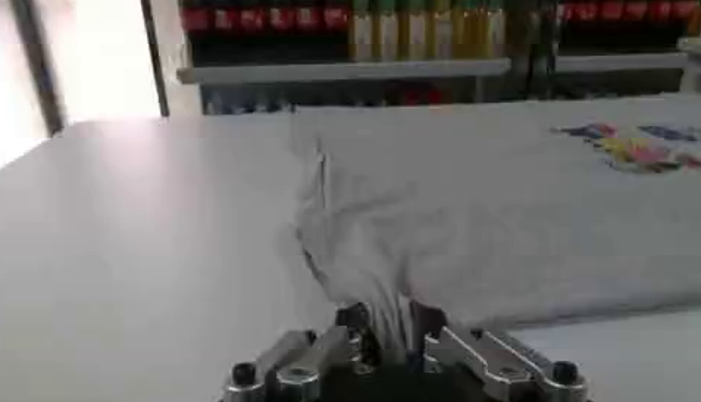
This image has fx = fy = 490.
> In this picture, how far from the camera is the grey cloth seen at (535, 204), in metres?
0.341 m
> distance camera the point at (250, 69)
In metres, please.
1.264 m
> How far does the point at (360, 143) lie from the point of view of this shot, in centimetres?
47.0 cm
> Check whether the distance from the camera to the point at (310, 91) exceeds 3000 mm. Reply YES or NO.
NO
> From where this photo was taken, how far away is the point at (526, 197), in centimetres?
35.4 cm
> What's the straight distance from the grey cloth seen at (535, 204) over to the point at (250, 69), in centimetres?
106.0 cm
